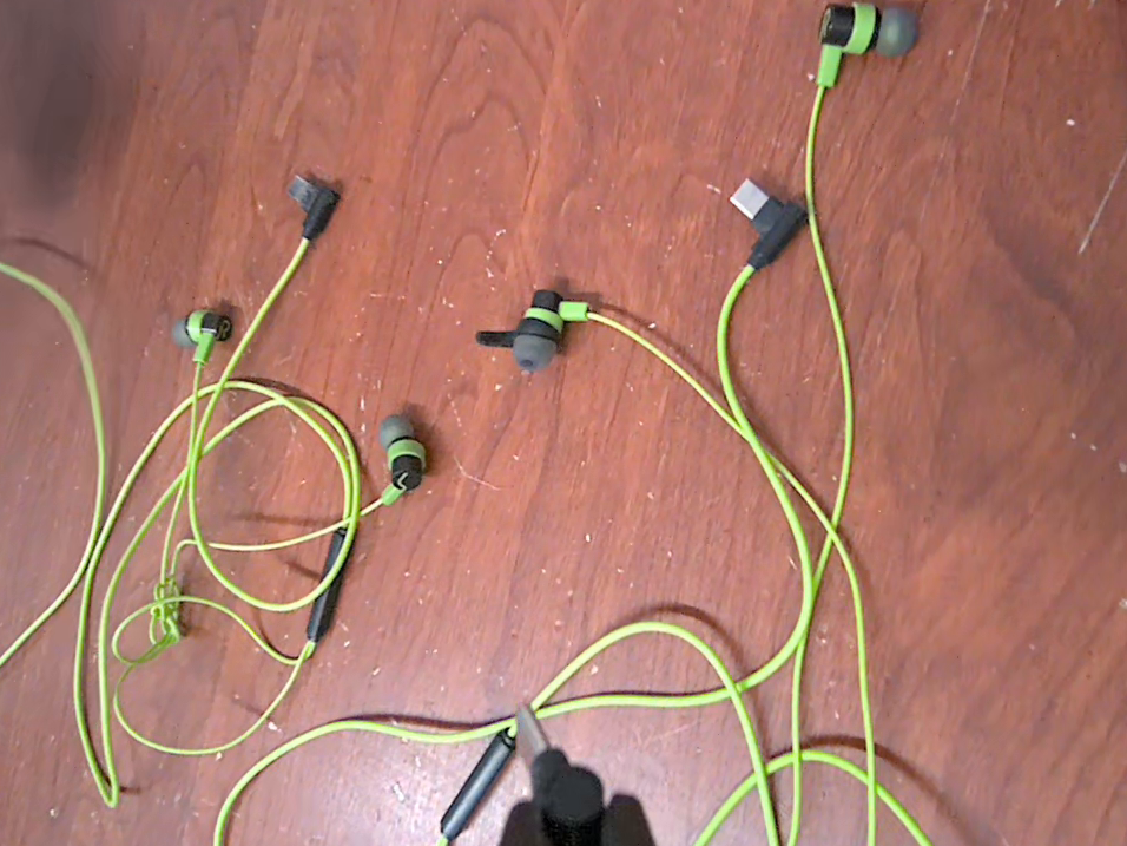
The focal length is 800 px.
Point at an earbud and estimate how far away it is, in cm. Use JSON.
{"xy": [858, 27], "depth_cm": 21.0}
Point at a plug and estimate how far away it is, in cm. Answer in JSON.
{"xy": [772, 214], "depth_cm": 21.8}
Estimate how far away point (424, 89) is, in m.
0.284
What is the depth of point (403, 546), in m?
0.262
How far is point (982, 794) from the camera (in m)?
0.186
